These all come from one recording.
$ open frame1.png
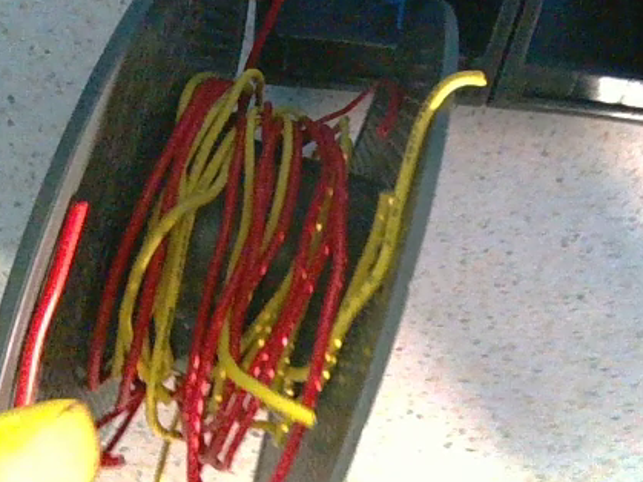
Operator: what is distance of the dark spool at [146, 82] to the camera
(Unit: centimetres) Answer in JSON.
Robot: {"value_cm": 13.0}
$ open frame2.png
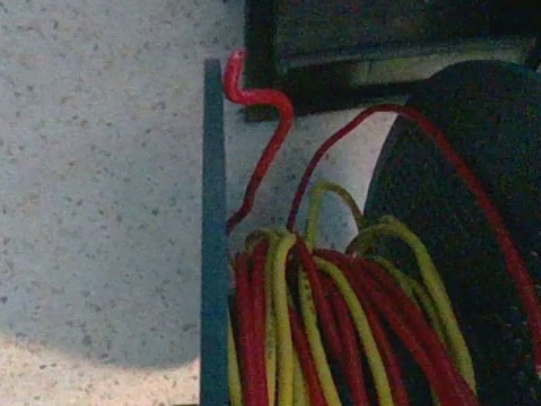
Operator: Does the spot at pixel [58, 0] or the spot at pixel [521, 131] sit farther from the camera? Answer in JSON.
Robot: {"value": "spot at pixel [58, 0]"}
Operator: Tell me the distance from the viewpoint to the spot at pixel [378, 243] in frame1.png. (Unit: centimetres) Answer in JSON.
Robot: {"value_cm": 12.1}
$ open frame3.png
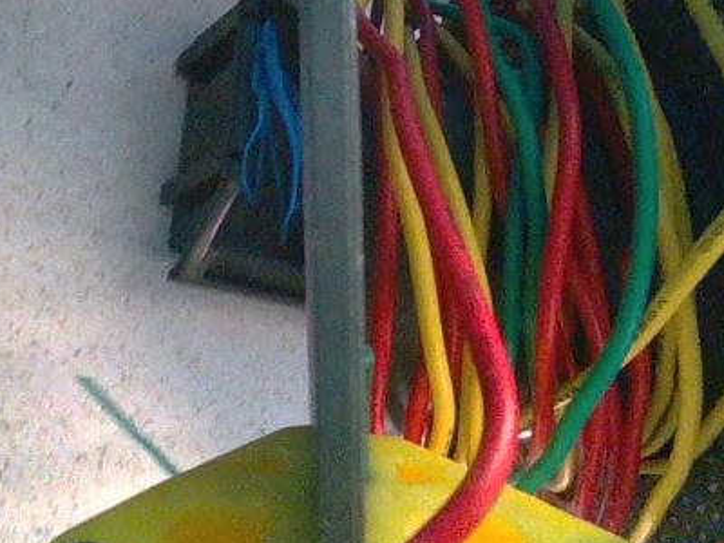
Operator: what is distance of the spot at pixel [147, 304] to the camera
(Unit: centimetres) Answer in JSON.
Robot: {"value_cm": 39.3}
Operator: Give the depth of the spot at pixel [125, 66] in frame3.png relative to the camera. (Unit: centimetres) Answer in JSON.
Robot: {"value_cm": 41.3}
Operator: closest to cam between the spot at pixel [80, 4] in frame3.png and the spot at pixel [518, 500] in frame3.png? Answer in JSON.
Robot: {"value": "spot at pixel [518, 500] in frame3.png"}
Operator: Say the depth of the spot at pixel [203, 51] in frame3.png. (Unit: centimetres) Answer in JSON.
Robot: {"value_cm": 41.2}
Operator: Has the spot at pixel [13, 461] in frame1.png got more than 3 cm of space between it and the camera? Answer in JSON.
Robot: {"value": true}
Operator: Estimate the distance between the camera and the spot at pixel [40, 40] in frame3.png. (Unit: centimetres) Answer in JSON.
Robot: {"value_cm": 37.9}
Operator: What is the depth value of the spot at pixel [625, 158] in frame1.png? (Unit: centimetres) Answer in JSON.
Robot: {"value_cm": 34.2}
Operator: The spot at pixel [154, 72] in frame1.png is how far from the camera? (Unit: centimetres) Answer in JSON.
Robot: {"value_cm": 13.3}
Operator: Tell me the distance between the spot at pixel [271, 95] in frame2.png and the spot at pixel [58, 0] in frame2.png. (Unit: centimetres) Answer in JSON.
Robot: {"value_cm": 10.0}
